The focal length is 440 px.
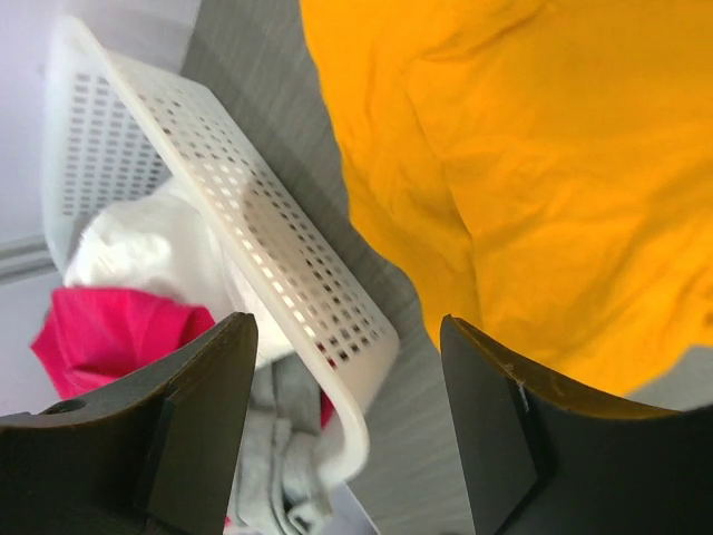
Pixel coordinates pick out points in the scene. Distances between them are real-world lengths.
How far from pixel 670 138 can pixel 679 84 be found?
0.022m

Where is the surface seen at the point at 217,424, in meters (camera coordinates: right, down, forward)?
(-0.034, 0.038, 0.107)

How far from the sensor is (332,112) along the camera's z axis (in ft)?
0.934

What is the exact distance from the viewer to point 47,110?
1.125ft

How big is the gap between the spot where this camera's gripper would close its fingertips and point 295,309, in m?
0.102

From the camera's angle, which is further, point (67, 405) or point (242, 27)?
point (242, 27)

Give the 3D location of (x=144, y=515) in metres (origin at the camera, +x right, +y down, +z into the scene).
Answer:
(-0.036, 0.041, 0.072)

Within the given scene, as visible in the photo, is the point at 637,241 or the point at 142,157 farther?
the point at 142,157

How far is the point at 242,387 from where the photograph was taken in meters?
0.130

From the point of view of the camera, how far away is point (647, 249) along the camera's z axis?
0.199 m

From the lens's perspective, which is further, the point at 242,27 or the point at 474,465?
the point at 242,27

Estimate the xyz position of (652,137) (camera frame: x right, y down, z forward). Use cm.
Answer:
(13.0, -5.8, 19.1)

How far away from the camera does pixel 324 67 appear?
0.917 feet

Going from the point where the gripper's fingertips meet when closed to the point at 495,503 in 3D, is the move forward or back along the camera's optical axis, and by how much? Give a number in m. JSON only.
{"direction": "back", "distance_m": 0.055}

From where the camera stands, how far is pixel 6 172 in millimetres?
368

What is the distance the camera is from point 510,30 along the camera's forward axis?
0.212m

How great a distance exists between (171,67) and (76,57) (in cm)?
8.8

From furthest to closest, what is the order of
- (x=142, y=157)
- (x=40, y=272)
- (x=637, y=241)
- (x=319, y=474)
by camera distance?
(x=40, y=272) > (x=142, y=157) > (x=319, y=474) > (x=637, y=241)

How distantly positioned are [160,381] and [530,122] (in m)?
0.208

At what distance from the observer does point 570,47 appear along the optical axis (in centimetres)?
19.9

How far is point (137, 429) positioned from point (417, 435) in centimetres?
30.3

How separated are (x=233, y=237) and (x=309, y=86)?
13.4cm

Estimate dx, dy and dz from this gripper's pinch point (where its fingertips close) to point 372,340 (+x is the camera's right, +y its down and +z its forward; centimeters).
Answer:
(1.3, 2.7, 13.4)

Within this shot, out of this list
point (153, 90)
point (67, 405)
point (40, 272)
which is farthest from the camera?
point (40, 272)

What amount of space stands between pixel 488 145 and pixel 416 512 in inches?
12.03

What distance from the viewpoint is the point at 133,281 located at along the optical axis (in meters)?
0.282

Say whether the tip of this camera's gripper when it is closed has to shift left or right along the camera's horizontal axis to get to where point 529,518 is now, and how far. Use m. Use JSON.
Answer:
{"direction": "right", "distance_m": 0.035}
